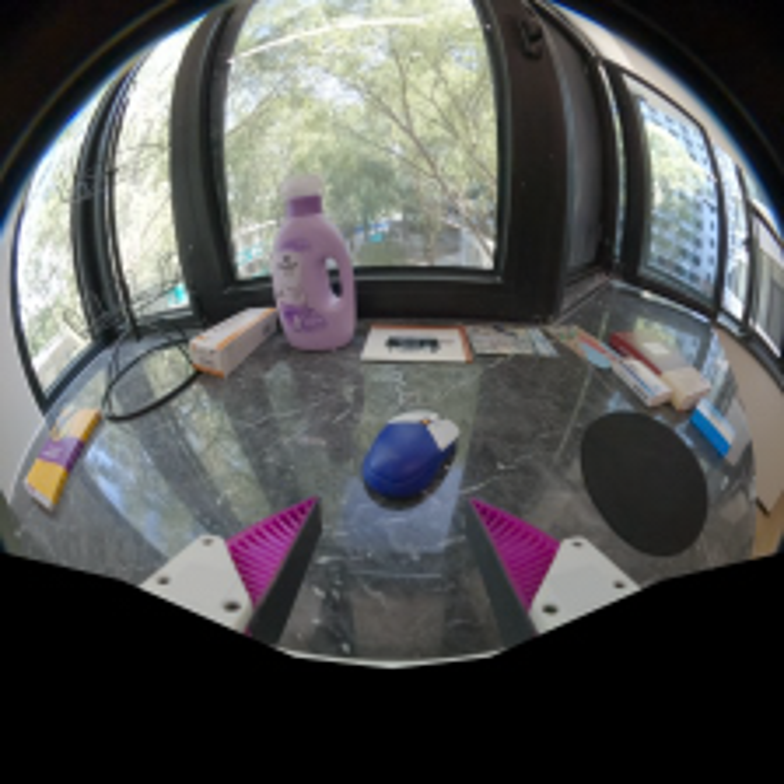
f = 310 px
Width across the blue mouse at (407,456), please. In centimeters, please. about 6.5 centimeters
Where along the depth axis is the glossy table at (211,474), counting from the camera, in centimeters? about 27.5 centimeters
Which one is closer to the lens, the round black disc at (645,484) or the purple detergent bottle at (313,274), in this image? the round black disc
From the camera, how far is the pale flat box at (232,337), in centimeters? about 42.6 centimeters
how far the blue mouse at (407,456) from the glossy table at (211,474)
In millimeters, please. about 208 millimeters
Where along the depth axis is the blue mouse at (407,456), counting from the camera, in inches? about 9.9 inches
